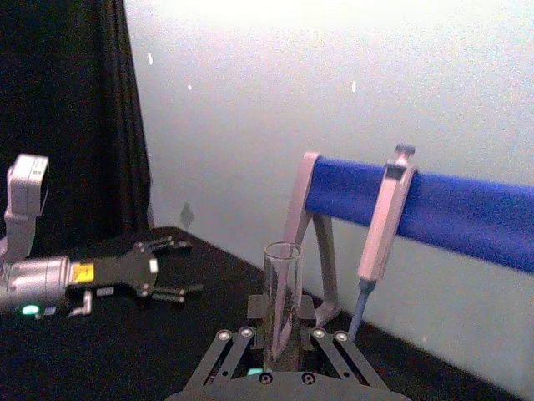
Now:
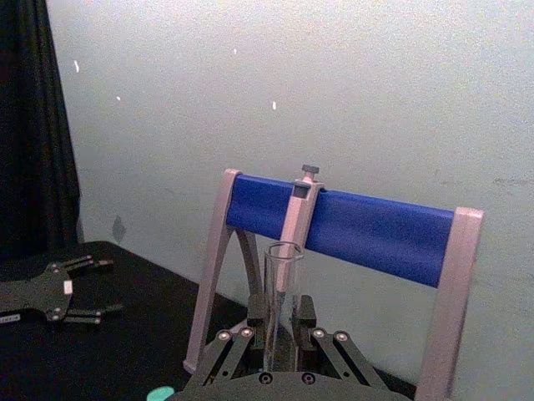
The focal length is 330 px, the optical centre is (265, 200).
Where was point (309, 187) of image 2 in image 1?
[404, 169]
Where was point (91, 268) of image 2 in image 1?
[172, 249]
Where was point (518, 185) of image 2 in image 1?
out of view
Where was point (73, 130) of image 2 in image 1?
[145, 122]
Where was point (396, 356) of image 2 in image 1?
[488, 353]
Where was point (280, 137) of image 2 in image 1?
[359, 120]
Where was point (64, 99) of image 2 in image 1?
[138, 92]
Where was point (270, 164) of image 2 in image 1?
[347, 148]
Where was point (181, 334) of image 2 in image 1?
hidden
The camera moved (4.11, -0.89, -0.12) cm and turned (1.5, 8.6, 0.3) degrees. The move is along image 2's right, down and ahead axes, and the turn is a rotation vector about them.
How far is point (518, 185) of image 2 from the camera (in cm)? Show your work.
Same point in image 1: out of view, so can't triangulate
Estimated depth ≈ 33.9 cm
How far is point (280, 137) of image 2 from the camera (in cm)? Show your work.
Same point in image 1: (359, 120)
Lens distortion: small
Without the rotation = (359, 120) rotated by (-1.5, -8.6, -0.3) degrees = (307, 131)
Shift in x = 307 − 280 = 27 px
Pixels from centre = 307 − 265 = 42 px
Depth = (focal length × move right − pixels from centre × move ahead) ÷ shift = (330 × 4.11 − 42 × (-0.12)) ÷ 27 = (1356.3 − (-5.04)) ÷ 27 = 1361.34 ÷ 27 = 50.4 cm
